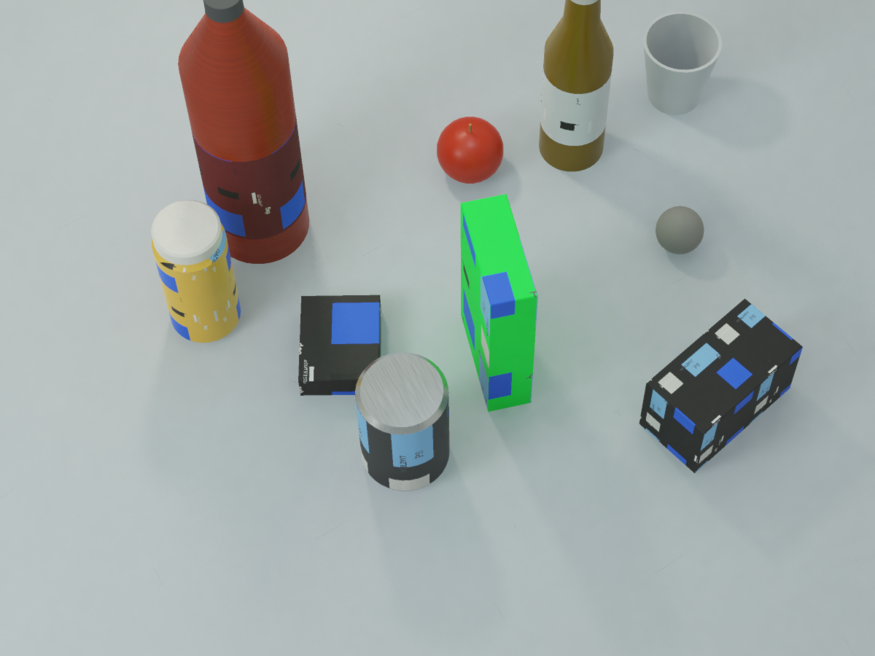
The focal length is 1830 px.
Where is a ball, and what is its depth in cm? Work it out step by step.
Pixel: (679, 229)
Edge pixels: (655, 230), (704, 230)
Size in the image = 704 − 655 = 49 px
Actual size ≈ 4.2 cm
Distance from the camera = focal length × actual size / size in the image = 1830 × 4.2 / 49 = 156.9 cm
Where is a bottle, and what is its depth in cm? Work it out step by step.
Pixel: (246, 131)
Edge pixels: (192, 137), (296, 123)
Size in the image = √((296 − 192)² + (137 − 123)²) = 105 px
Actual size ≈ 8.6 cm
Distance from the camera = focal length × actual size / size in the image = 1830 × 8.6 / 105 = 149.9 cm
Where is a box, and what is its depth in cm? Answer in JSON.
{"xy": [497, 302], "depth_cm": 141.1}
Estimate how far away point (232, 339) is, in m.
1.599
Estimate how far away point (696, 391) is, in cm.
148.5
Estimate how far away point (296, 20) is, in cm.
178.3
